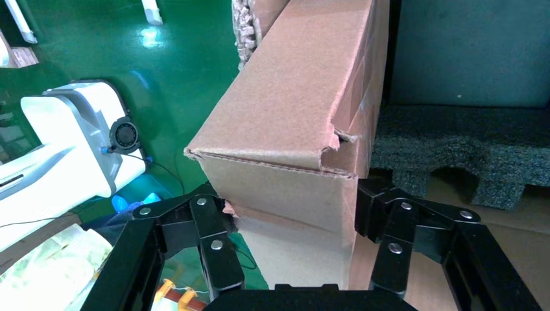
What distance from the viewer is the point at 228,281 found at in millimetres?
82

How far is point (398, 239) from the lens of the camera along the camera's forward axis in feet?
0.326

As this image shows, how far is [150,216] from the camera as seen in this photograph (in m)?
0.114

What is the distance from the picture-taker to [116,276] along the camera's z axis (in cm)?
8.5

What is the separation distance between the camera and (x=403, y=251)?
0.307 feet

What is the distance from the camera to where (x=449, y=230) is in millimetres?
111

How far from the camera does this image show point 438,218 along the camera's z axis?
115 mm

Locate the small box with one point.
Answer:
(292,129)
